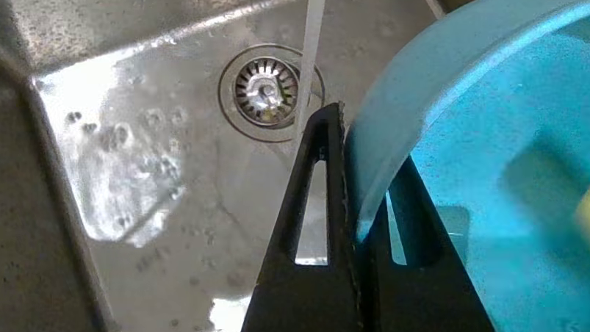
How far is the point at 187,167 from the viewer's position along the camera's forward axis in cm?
48.2

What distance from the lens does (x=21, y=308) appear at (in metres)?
0.310

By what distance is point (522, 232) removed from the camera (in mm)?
180

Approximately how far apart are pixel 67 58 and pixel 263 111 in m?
0.207

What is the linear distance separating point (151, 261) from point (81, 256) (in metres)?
0.064

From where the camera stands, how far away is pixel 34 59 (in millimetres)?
464

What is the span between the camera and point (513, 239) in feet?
0.591

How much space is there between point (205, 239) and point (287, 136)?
0.134 meters

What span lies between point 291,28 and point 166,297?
1.019ft

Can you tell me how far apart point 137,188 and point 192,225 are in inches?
2.63

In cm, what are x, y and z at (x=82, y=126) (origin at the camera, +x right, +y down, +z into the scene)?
(-21.5, -4.1, 47.8)

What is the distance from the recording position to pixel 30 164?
1.377 feet

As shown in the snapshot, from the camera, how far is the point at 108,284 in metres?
0.445

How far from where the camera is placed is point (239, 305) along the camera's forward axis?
1.474 ft

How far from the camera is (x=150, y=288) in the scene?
0.446m

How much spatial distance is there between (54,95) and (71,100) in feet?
0.058

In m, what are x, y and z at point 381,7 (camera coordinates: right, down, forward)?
(0.100, -0.185, 0.542)

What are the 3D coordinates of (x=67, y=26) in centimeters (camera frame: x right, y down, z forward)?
(-21.5, -13.3, 44.3)
